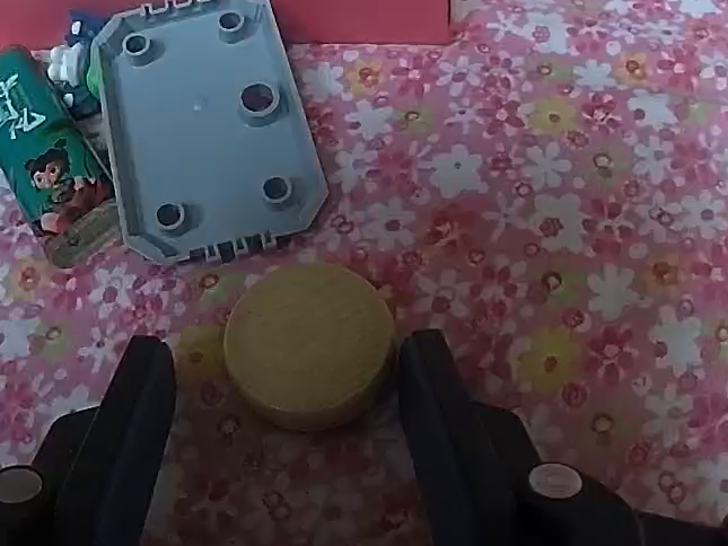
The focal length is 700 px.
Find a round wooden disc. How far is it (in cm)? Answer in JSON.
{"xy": [309, 343], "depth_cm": 11.9}
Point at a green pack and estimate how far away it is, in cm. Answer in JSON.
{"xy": [47, 157], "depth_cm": 16.3}
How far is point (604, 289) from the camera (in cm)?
12.6
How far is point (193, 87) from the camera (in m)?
0.163
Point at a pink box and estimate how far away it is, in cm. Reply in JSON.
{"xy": [108, 5], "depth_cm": 18.3}
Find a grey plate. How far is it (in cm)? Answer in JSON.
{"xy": [209, 121], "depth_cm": 16.0}
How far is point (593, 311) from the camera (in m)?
0.123
